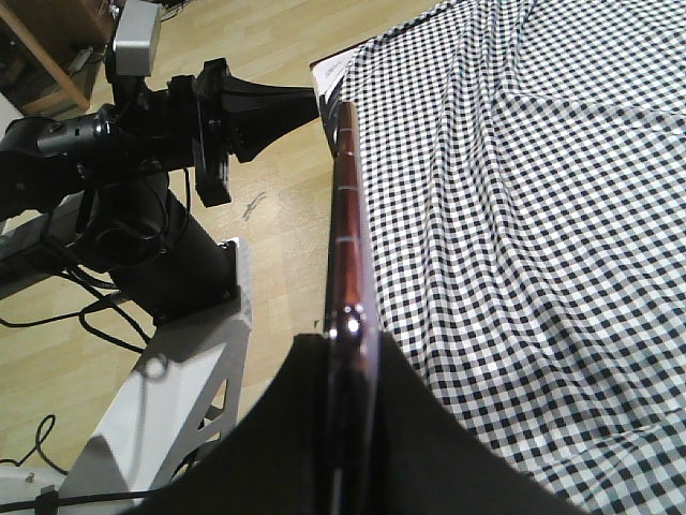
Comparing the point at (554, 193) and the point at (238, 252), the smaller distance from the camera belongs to the point at (238, 252).
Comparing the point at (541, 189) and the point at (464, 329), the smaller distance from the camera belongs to the point at (464, 329).
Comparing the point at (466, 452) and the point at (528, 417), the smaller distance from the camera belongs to the point at (466, 452).
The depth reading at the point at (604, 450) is 54.7 centimeters.
